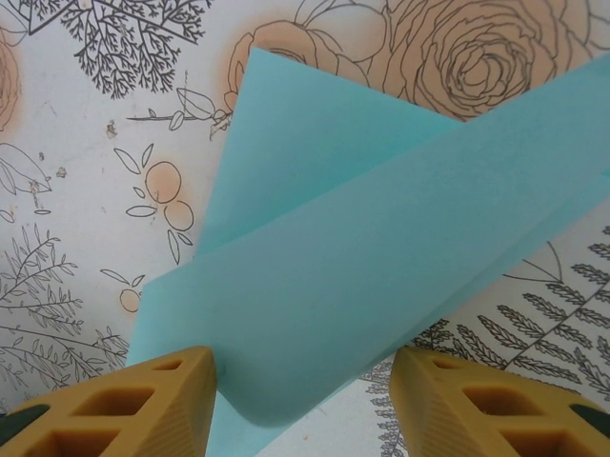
Question: Checking: how far is the surface at [30, 347] from my camera right now? Answer in inches. Number only.
Answer: 5.7

Question: Using depth, how far is the surface at [105, 322] from the paper located at [362, 287]? Answer in inches. Number only.
Answer: 3.7

Question: Does the surface at [105, 322] or the surface at [101, 26] sit farther from the camera?
Answer: surface at [105, 322]

Question: Which is further off, the surface at [95, 40] or the paper located at [362, 287]?
Answer: surface at [95, 40]

